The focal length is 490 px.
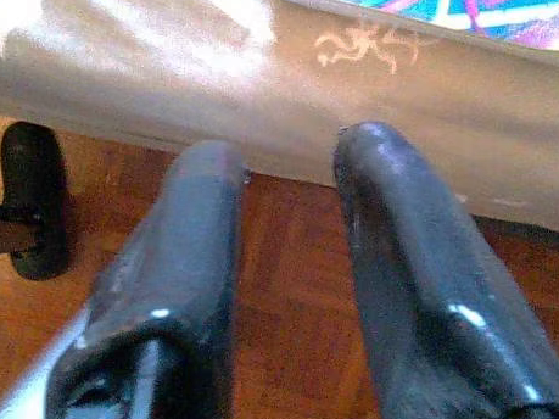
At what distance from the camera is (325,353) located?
712 mm

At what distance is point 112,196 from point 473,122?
529 millimetres

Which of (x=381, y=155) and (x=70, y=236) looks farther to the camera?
(x=70, y=236)

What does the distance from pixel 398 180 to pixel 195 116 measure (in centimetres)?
20.3

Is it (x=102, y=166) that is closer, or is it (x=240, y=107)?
(x=240, y=107)

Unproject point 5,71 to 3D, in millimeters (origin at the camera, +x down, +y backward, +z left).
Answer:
(-73, -254, 146)

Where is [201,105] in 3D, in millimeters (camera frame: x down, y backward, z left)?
(-54, -251, 41)

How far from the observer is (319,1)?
0.21m

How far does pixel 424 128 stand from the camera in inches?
9.55

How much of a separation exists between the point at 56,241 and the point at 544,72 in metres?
0.59

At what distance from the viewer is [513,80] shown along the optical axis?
22.2cm

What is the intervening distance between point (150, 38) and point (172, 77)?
22 mm

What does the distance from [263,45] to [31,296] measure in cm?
59.2

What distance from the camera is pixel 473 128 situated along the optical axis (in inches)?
9.44

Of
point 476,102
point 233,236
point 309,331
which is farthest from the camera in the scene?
point 309,331

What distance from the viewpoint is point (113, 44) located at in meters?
0.23

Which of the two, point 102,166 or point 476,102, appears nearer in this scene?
point 476,102

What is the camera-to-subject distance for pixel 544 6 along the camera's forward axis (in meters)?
0.20

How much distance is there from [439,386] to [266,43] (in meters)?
0.19

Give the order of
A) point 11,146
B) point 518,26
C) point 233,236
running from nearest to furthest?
point 233,236
point 518,26
point 11,146

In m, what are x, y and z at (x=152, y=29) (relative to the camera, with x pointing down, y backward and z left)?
(-0.084, -0.224, 0.060)

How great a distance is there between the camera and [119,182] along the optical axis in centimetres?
65.4

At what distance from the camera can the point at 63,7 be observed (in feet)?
0.72
